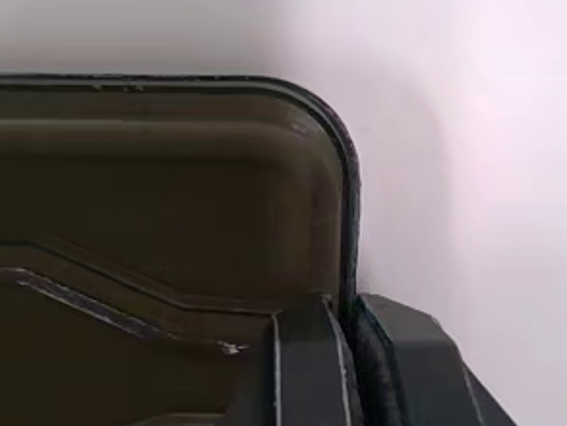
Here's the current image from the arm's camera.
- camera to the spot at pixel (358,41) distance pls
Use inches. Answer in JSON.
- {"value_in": 4.7}
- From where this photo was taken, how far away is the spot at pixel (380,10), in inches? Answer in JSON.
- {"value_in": 4.7}
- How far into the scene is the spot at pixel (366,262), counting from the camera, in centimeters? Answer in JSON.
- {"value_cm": 10.8}
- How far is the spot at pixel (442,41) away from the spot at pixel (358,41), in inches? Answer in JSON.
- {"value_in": 0.5}
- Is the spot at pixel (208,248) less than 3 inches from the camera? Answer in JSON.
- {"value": false}
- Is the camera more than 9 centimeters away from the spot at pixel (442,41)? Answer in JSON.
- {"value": true}
